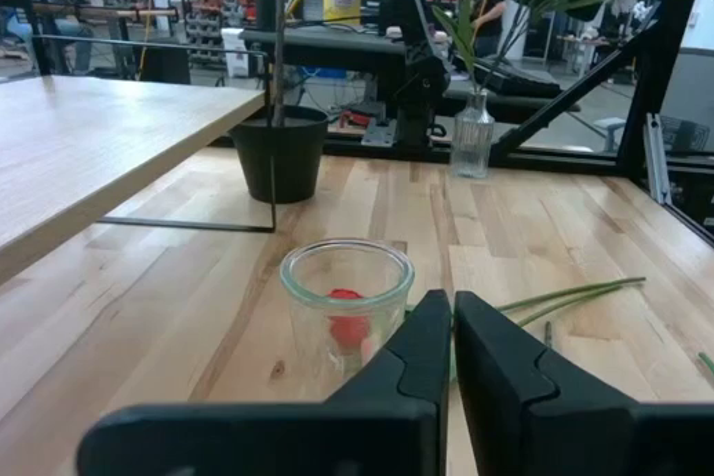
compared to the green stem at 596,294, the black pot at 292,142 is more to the left in this shot.
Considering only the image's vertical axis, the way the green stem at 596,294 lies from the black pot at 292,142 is down.
